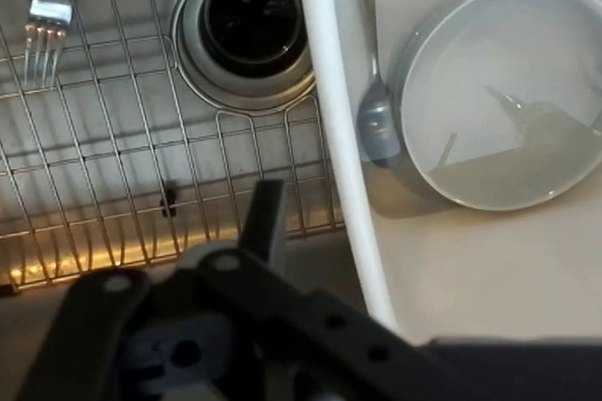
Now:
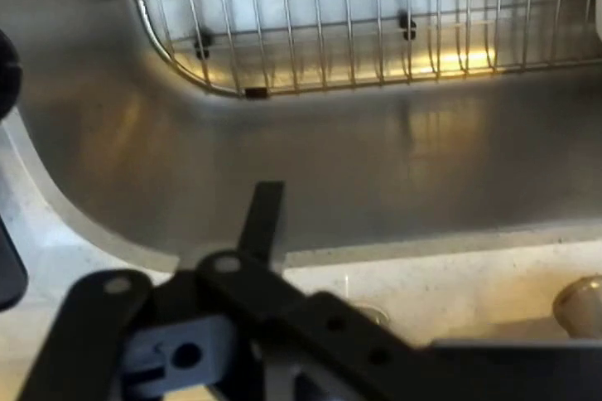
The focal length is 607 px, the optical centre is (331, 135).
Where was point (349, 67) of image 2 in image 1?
[109, 253]
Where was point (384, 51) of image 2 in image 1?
[146, 232]
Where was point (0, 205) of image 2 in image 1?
out of view
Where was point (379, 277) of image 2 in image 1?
out of view
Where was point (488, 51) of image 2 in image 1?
hidden
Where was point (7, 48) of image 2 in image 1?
out of view
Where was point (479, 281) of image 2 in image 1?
out of view
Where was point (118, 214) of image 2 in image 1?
out of view
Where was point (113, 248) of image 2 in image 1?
out of view
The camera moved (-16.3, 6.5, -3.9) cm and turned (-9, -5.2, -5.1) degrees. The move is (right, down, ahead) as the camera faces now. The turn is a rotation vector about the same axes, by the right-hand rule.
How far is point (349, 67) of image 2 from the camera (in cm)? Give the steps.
Match in image 1: (109, 253)
Lens distortion: small
Without the rotation = (109, 253) rotated by (9, 5.2, 5.1) degrees = (168, 138)
Shift in x = 168 - 349 = -181 px
Pixels from centre = 168 - 331 = -163 px
Depth = (focal length × move right - pixels from centre × move ahead) / shift = (607 × (-16.3) - (-163) × (-3.9)) / (-181) = (-9894.1 - 635.7) / (-181) = -10529.8 / (-181) = 58.2 cm
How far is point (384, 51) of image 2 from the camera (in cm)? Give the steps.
Match in image 1: (146, 232)
Lens distortion: small
Without the rotation = (146, 232) rotated by (9, 5.2, 5.1) degrees = (203, 121)
Shift in x = 203 - 384 = -181 px
Pixels from centre = 203 - 331 = -128 px
Depth = (focal length × move right - pixels from centre × move ahead) / shift = (607 × (-16.3) - (-128) × (-3.9)) / (-181) = (-9894.1 - 499.2) / (-181) = -10393.3 / (-181) = 57.4 cm
